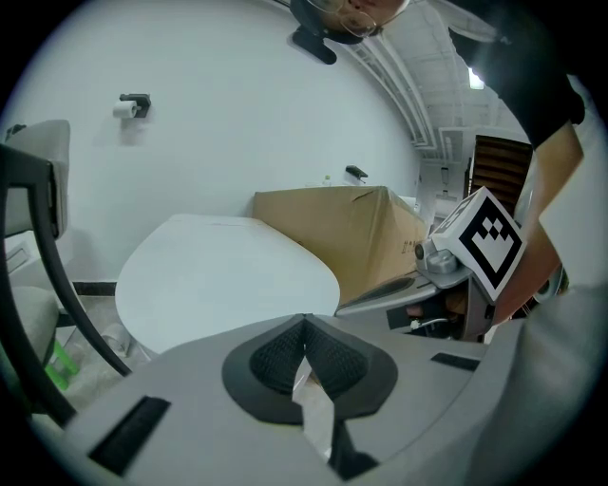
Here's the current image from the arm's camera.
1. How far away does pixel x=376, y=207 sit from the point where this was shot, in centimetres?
Around 27 centimetres.
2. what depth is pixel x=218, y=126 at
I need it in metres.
Around 0.61 metres.
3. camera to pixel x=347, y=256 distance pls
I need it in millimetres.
Around 324 millimetres.
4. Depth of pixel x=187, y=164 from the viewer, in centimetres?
Around 59 centimetres.
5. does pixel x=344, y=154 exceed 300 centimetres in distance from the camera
No.
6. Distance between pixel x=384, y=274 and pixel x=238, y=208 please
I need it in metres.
Around 0.84 metres.
